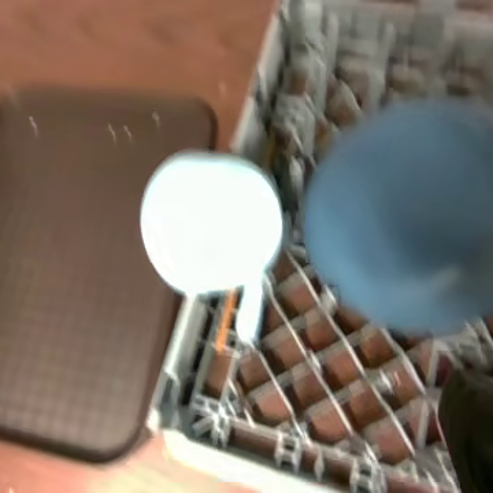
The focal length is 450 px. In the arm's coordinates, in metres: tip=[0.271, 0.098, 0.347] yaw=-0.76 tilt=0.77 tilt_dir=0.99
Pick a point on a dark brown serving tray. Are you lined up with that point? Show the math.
Dark brown serving tray: at (48, 312)
Where the gripper would land if lowered straight down: (277, 398)
Gap right in the image ≈ -0.243 m
Gap up in the image ≈ 0.085 m
Image right, in the arm's axes = (cos(yaw), sin(yaw)) = (cos(-0.76), sin(-0.76)) = (0.725, -0.689)
Image up, in the arm's axes = (-sin(yaw), cos(yaw)) = (0.689, 0.725)
Move = gap right × image right + gap up × image up = -0.243 × (0.725, -0.689) + 0.085 × (0.689, 0.725) = (-0.118, 0.229) m
Goal = tip + move = (0.271, 0.098) + (-0.118, 0.229) = (0.153, 0.327) m
Distance to move = √((-0.118)² + 0.229²) = 0.258 m
Lined up (within 0.02 m)? 0.258 ≥ 0.02, so no
